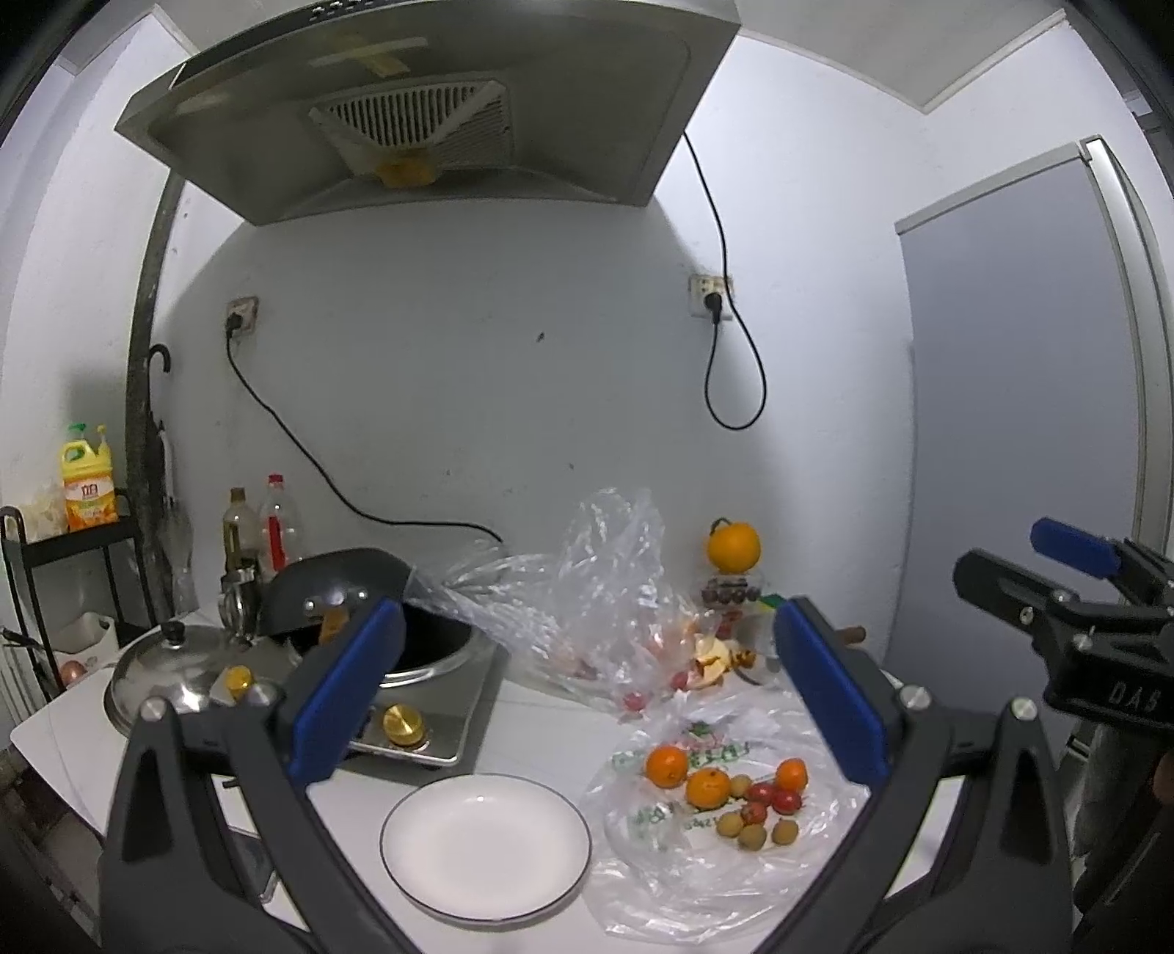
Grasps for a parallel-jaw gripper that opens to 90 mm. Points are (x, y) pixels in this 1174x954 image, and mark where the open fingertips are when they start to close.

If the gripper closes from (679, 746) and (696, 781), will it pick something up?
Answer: No

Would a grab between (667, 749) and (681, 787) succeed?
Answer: Yes

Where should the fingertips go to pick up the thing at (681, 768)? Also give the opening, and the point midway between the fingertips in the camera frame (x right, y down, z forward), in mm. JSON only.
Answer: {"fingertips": [[627, 774], [705, 762]], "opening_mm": 83, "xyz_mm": [86, 303, 384]}

